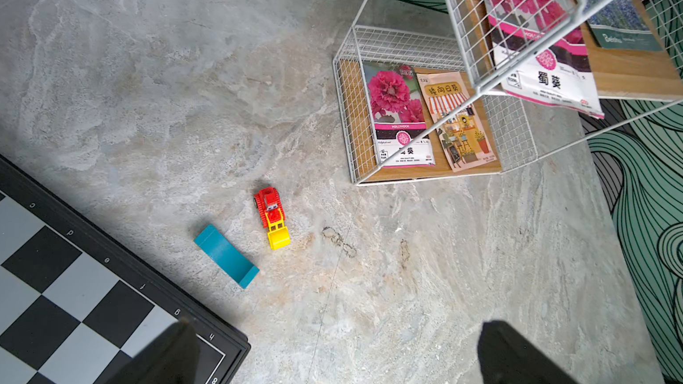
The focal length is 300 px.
Question: For alignment with the chessboard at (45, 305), would you move the gripper left or right?
Answer: From the hand's current position, the chessboard is to the left.

Question: Looking at this photo, what's the depth of the chessboard?
Answer: The estimated depth of the chessboard from the camera is 26 centimeters.

Question: Which way is the blue block from the gripper, left or right?
Answer: From the hand's current position, the blue block is to the left.

Question: Measured only along the gripper's pointing direction, how far away from the fingertips is the red-yellow toy vehicle?
Answer: The axial distance from the jaws to the red-yellow toy vehicle is 24 centimeters.

Question: To center the gripper on the red-yellow toy vehicle, go left or right?
Answer: To center on the red-yellow toy vehicle, the arm must translate left.

Question: How far back from the lens is the blue block?
Answer: The estimated depth of the blue block from the camera is 35 centimeters.

